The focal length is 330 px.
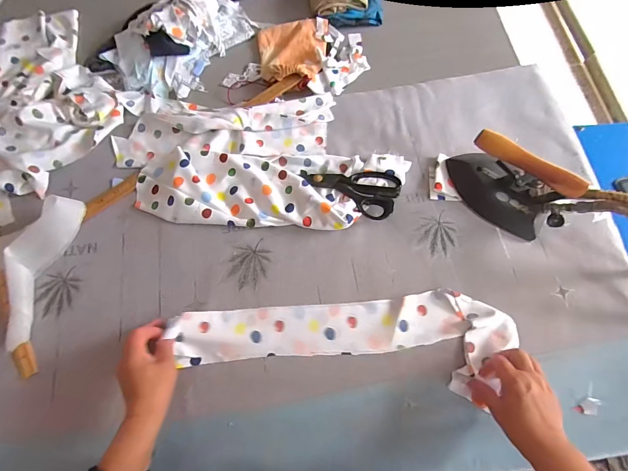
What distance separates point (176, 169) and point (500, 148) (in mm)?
561

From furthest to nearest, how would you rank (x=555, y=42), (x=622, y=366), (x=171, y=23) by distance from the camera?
(x=555, y=42) > (x=171, y=23) > (x=622, y=366)

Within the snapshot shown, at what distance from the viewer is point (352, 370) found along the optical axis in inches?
20.60

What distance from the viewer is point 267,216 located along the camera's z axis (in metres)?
0.591

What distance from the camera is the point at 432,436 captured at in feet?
1.614

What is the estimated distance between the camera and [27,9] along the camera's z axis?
0.910 m

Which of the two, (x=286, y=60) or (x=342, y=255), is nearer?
(x=342, y=255)

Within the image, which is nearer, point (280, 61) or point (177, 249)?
point (177, 249)

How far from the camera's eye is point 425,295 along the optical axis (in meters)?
0.555

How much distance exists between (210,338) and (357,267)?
270 millimetres

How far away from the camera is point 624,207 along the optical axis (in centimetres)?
49.3

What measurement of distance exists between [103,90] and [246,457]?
2.518 feet

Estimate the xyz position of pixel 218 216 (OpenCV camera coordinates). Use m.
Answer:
(-0.173, -0.034, 0.593)

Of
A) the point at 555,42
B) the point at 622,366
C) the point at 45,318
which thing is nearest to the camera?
the point at 622,366

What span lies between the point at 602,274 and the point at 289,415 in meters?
0.571

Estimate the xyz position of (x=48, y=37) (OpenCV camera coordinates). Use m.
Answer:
(-0.634, -0.474, 0.788)

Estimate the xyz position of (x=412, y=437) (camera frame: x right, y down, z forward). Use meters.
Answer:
(0.146, 0.302, 0.490)

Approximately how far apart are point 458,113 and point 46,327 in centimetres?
85.8

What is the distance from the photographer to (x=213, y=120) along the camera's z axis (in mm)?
648

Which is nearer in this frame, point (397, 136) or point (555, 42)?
point (397, 136)

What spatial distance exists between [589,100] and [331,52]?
1.829 meters

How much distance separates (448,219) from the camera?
1.979 ft

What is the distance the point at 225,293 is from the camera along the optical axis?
0.569 m
